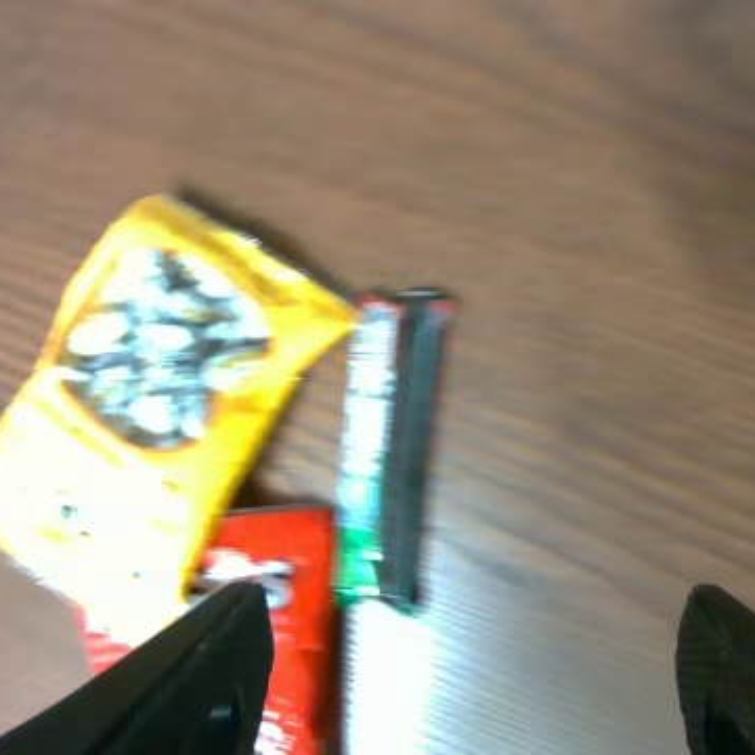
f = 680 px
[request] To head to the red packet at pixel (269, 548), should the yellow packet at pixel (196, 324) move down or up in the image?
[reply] down
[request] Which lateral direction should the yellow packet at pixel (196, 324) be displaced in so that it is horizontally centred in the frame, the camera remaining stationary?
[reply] right
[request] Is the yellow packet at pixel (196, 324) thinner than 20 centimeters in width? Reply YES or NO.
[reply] YES
